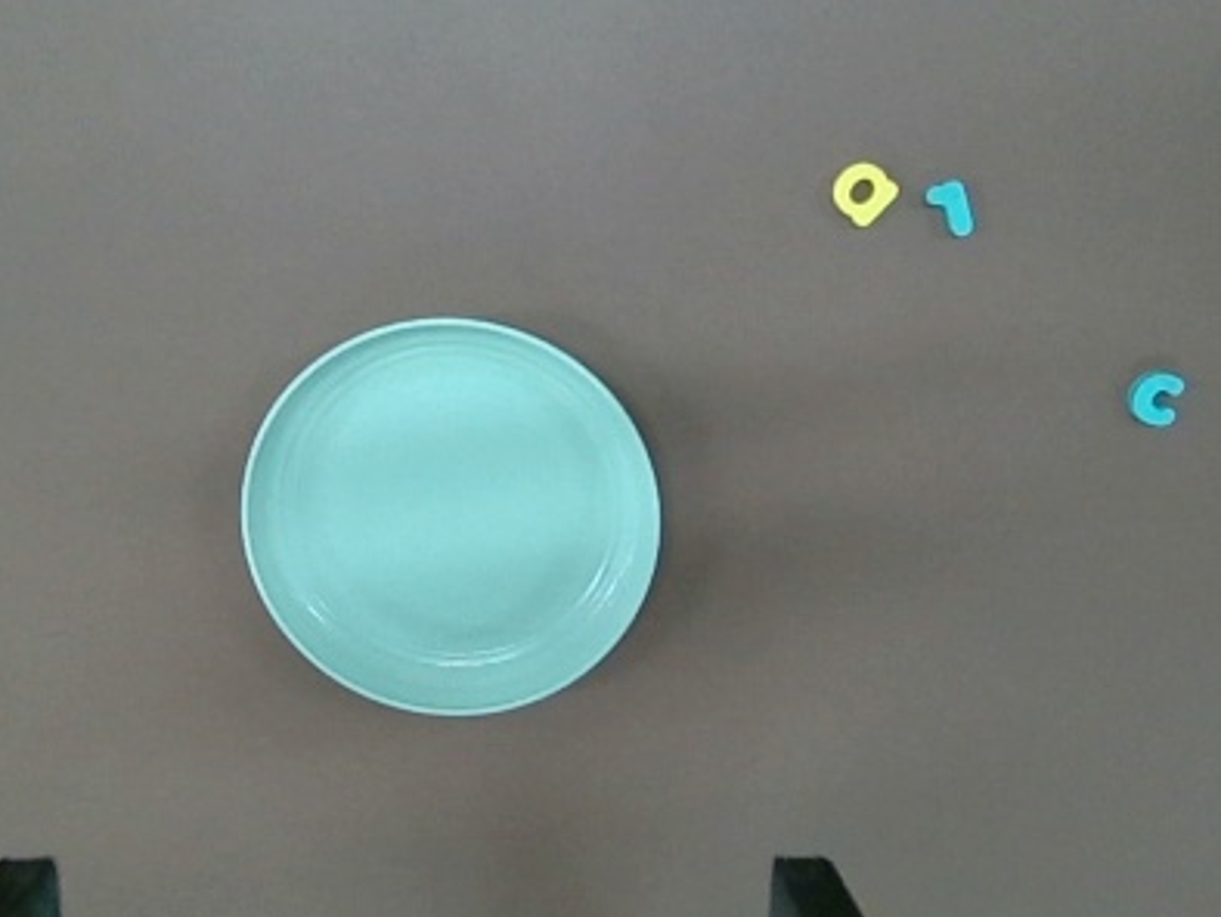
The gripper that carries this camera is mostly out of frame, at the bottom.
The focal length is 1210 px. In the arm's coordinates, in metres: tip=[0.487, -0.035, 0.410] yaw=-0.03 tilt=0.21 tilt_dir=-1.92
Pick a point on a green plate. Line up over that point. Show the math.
Green plate: at (447, 506)
Where the gripper would land: (529, 313)
Error right in the image ≈ -0.041 m
Error up in the image ≈ -0.093 m
Image right, in the arm's axes = (cos(yaw), sin(yaw)) = (cos(-0.03), sin(-0.03)) = (1.000, -0.030)
Image up, in the arm's axes = (-sin(yaw), cos(yaw)) = (0.030, 1.000)
Move = error right × image right + error up × image up = -0.041 × (1.000, -0.030) + (-0.093) × (0.030, 1.000) = (-0.044, -0.092) m
Goal = tip + move = (0.487, -0.035) + (-0.044, -0.092) = (0.443, -0.127) m
Distance to move = √((-0.044)² + (-0.092)²) = 0.102 m
Lined up before moving (within 0.02 m)? 0.102 ≥ 0.02, so no
